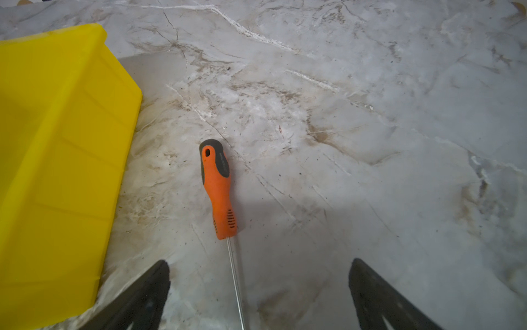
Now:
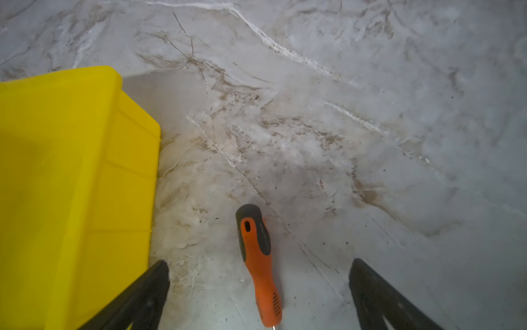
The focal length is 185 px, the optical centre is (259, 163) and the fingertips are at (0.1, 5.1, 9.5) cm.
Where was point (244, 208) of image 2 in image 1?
[206, 141]
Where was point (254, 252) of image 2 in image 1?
[212, 173]
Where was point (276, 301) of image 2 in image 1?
[231, 217]
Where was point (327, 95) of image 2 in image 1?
[288, 64]
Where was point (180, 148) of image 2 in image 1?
[158, 109]
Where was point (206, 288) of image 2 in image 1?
[170, 217]
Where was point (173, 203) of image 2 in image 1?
[146, 151]
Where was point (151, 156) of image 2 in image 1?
[130, 110]
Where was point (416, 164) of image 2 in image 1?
[361, 111]
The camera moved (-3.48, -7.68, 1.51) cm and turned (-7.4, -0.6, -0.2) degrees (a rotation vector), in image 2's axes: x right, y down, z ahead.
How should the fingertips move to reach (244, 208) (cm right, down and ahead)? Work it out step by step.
Match in image 1: (206, 141)
Lens distortion: small
Corrected for the turn = (206, 141) rotated by (7.4, 0.6, 0.2) degrees = (207, 116)
Disparity in y = 116 - 208 = -92 px
Pixels from centre = 116 - 163 = -47 px
Depth = (focal length * move down - pixels from centre * move ahead) / disparity = (185 * (-7.68) - (-47) * 1.51) / (-92) = (-1420.8 - (-70.97)) / (-92) = -1349.83 / (-92) = 14.7 cm
Right of the camera: about -1.2 cm
Down from the camera: about 3.3 cm
Offset = (right, down, depth) - fingertips = (-1.2, 3.3, 14.7) - (0.1, 5.1, 9.5) = (-1.3, -1.8, 5.2) cm
Between the fingers? no
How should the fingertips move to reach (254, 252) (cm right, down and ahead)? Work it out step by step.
Match in image 1: (212, 173)
Lens distortion: small
Corrected for the turn = (212, 173) rotated by (7.4, 0.6, 0.2) degrees = (214, 149)
Disparity in y = 149 - 252 = -103 px
Pixels from centre = 149 - 163 = -14 px
Depth = (focal length * move down - pixels from centre * move ahead) / disparity = (185 * (-7.68) - (-14) * 1.51) / (-103) = (-1420.8 - (-21.14)) / (-103) = -1399.66 / (-103) = 13.6 cm
Right of the camera: about -0.4 cm
Down from the camera: about 6.1 cm
Offset = (right, down, depth) - fingertips = (-0.4, 6.1, 13.6) - (0.1, 5.1, 9.5) = (-0.5, 1.0, 4.1) cm
Between the fingers? no
